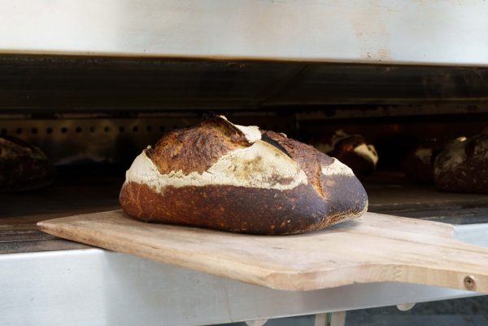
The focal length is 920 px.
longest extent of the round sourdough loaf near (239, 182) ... 250mm.
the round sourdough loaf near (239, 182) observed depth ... 939mm.
